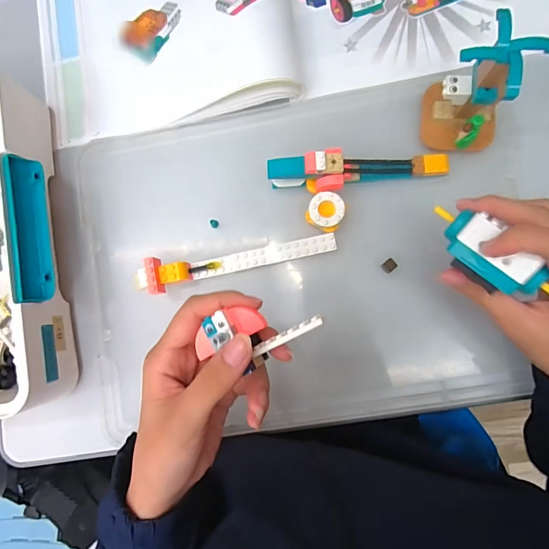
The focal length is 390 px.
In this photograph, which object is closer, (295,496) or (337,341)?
(295,496)

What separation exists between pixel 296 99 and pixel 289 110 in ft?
0.039

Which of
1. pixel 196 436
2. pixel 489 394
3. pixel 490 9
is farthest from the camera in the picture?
pixel 490 9

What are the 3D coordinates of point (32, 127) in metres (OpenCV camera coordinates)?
(-0.232, -0.141, 0.377)

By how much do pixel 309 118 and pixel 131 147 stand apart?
6.94 inches

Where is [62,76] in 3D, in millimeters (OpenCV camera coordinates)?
(-222, -207, 410)

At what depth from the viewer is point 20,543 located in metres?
0.657

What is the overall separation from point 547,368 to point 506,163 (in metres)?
0.188

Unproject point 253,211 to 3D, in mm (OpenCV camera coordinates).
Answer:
(-20, -60, 373)

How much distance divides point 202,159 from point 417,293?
23.9 cm

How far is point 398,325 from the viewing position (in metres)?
0.363

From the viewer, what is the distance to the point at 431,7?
378mm

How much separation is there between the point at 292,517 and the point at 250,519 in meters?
0.025

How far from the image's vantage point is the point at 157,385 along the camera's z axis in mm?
239

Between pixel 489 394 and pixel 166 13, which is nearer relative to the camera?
pixel 489 394

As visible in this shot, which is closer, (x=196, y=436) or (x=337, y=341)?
(x=196, y=436)

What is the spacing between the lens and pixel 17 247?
1.064 ft

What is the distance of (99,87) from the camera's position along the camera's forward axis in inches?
15.72

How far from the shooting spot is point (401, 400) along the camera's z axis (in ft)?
1.162

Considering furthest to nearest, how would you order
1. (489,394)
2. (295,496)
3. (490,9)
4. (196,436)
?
(490,9) > (489,394) > (295,496) > (196,436)

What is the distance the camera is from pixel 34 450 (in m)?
0.392

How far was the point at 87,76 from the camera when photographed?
1.326ft

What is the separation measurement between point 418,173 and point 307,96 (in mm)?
129
